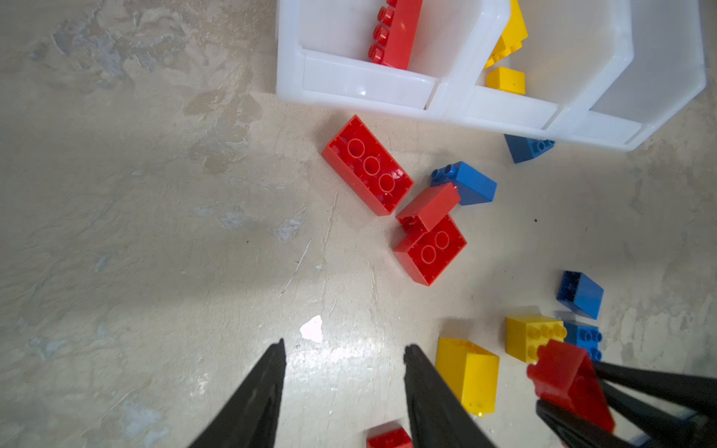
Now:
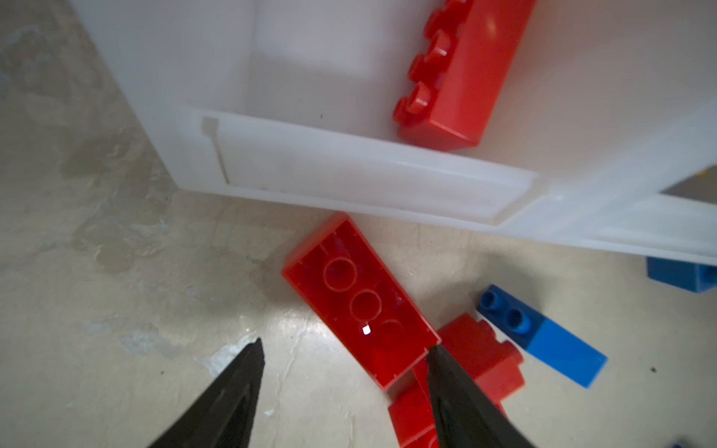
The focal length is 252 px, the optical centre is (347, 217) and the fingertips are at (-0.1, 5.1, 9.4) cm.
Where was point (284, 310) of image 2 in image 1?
[321, 192]
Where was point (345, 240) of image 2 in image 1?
[356, 129]
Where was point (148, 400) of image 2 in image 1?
[238, 263]
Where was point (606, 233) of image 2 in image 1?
[473, 111]
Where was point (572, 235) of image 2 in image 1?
[460, 113]
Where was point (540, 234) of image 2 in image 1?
[445, 113]
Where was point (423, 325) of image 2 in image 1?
[403, 174]
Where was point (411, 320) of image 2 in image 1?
[397, 172]
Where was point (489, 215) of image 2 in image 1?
[422, 105]
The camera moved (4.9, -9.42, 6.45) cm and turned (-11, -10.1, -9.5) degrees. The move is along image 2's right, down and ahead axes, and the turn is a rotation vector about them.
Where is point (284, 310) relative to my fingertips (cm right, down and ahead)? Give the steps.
Same point in image 1: (321, 192)
Lens distortion: small
With the camera's turn undone = (321, 192) rotated by (11, 10.1, 9.5) degrees = (374, 141)
Parallax in y = 141 - 310 = -169 px
Pixels from centre = 141 - 217 = -76 px
Depth = (focal length × move down - pixels from centre × move ahead) / parallax = (252 × (-9.42) - (-76) × 6.45) / (-169) = (-2373.84 - (-490.2)) / (-169) = -1883.64 / (-169) = 11.1 cm
Right of the camera ≈ -2.8 cm
Down from the camera ≈ 3.8 cm
From the fingertips = (right, down, depth) - fingertips = (-2.8, 3.8, 11.1) - (-0.1, 5.1, 9.4) = (-2.7, -1.3, 1.7) cm
Between the fingers? no
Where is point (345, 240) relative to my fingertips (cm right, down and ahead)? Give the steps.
Same point in image 1: (356, 129)
Lens distortion: small, but non-square pixels can throw off triangulation
Depth ≈ 9.7 cm
Right of the camera = (x - centre x) × depth / focal length = (345 - 347) × 9.7 / 252 = -0.1 cm
Down from the camera = (y - centre y) × depth / focal length = (240 - 217) × 9.7 / 252 = 0.9 cm
From the fingertips = (right, down, depth) - fingertips = (-0.1, 0.9, 9.7) - (-0.1, 5.1, 9.4) = (0.0, -4.2, 0.3) cm
Between the fingers? no
